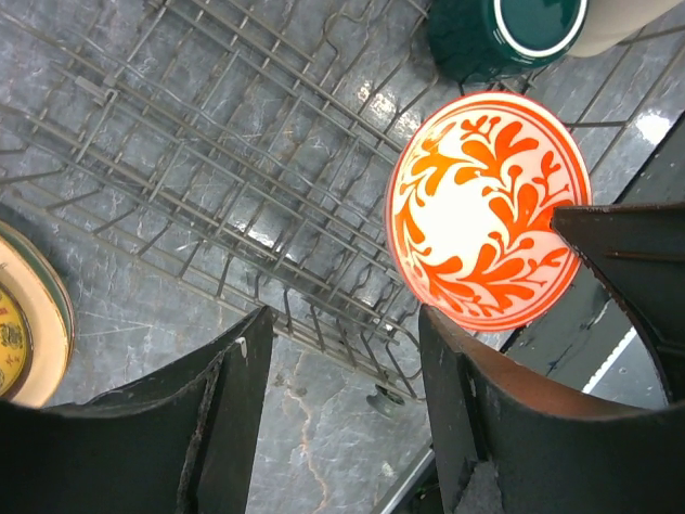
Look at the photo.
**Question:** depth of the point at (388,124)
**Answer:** 0.375 m, roughly.

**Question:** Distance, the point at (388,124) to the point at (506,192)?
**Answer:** About 0.163 m apart.

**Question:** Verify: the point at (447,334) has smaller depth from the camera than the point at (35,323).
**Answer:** Yes.

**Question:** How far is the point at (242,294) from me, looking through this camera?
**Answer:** The camera is 0.391 m from the point at (242,294).

